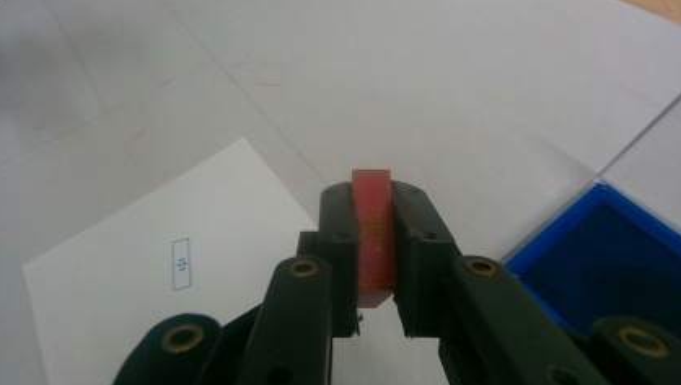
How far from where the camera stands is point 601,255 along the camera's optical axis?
6.60 inches

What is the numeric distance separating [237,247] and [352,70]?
6.28 inches

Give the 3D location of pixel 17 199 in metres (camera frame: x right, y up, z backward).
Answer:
(-0.212, -0.005, -0.228)

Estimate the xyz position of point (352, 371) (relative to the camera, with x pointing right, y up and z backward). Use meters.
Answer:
(0.006, -0.082, -0.161)

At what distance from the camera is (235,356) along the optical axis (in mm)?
63

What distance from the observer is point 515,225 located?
0.638 ft

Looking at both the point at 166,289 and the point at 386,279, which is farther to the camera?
the point at 166,289

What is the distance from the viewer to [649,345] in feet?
0.18

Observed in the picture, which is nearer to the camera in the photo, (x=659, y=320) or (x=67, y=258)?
(x=659, y=320)

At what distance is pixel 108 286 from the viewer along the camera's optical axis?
19.1cm

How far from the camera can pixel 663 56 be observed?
25.9 centimetres

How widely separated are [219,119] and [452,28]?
0.664 ft

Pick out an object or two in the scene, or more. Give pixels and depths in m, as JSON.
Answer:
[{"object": "small red block", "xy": [373, 234], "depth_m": 0.095}, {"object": "paper", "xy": [155, 273], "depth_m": 0.194}]

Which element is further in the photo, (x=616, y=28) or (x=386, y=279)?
(x=616, y=28)

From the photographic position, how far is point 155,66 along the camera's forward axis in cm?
29.2

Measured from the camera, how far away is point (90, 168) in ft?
0.78

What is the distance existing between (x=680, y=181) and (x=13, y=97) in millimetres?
471

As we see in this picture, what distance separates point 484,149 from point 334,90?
113mm
